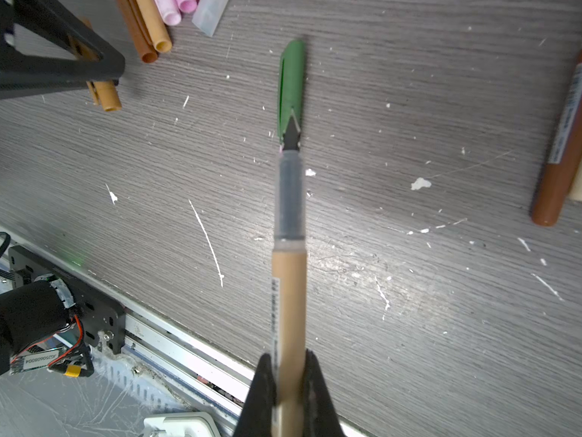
**Question:** How far away does the surface at (29, 323) sit from the point where this was shot? Use centimetres. Round it.
**Answer:** 26 centimeters

**Question:** If I drew a straight line from the surface at (579, 133) to the surface at (29, 323), how long would it be? Use centimetres. Round it.
**Answer:** 46 centimeters

**Question:** The surface at (327, 269) — depth? Use centimetres. Round it.
**Answer:** 19 centimeters

**Question:** Where along the depth axis is the surface at (96, 422), counting from the camera? Use centimetres. Round it.
**Answer:** 36 centimeters

